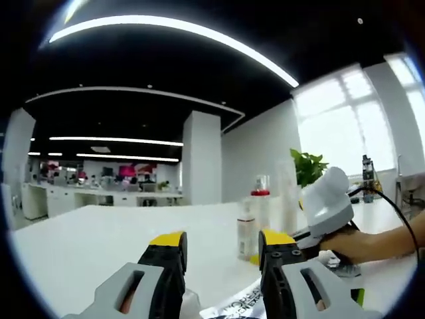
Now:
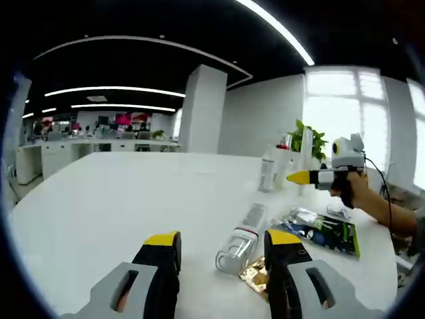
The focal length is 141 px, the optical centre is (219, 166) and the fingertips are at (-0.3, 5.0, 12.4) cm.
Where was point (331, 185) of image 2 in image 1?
[314, 245]
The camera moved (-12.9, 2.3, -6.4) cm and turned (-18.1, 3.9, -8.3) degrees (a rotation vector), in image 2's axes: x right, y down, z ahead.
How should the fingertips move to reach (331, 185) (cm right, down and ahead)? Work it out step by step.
In image 1: (314, 245)
Lens distortion: too large to triangulate
Depth ≈ 20.2 cm
Right of the camera ≈ 21.0 cm
Down from the camera ≈ 3.4 cm
Offset = (right, down, depth) - fingertips = (21.0, 3.4, 20.2) - (-0.3, 5.0, 12.4) = (21.3, -1.6, 7.8) cm
Is that point where the fingertips would close? no
